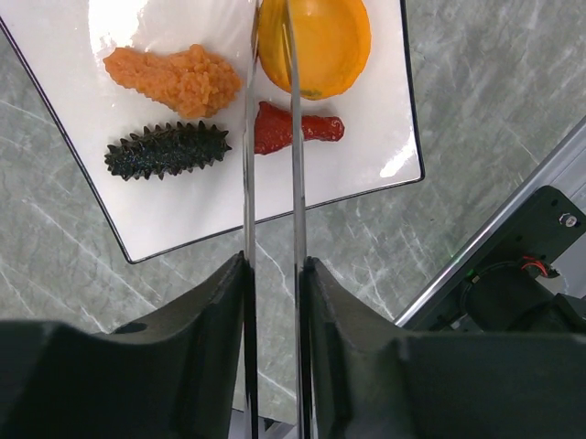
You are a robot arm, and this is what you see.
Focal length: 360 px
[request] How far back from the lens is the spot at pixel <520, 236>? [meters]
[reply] I'd say 0.31 meters.
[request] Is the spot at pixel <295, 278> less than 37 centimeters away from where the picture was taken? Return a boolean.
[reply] true
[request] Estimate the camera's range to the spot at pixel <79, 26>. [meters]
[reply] I'd say 0.19 meters.
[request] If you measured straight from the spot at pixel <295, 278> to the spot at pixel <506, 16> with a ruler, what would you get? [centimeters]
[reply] ~24 centimeters
